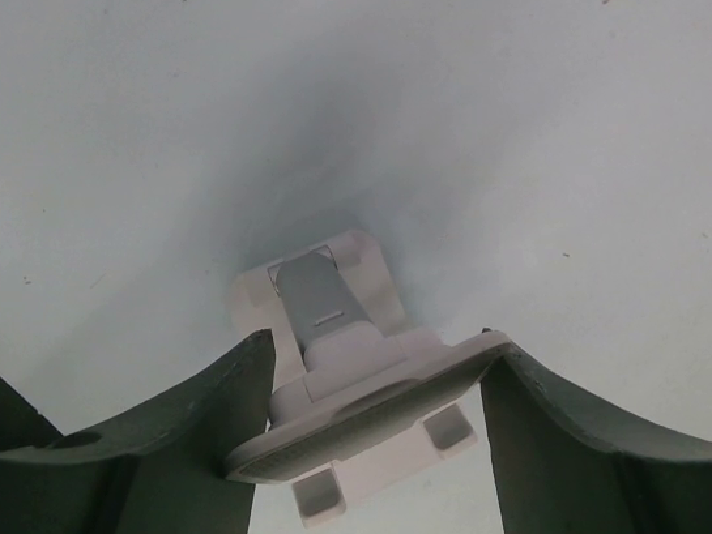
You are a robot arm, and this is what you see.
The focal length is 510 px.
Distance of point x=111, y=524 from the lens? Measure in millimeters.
64 mm
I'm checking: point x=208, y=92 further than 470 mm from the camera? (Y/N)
N
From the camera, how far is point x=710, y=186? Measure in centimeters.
23 cm
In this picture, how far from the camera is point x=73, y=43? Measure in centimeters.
20 cm
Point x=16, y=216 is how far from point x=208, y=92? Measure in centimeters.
9 cm
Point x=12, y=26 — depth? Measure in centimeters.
20 cm
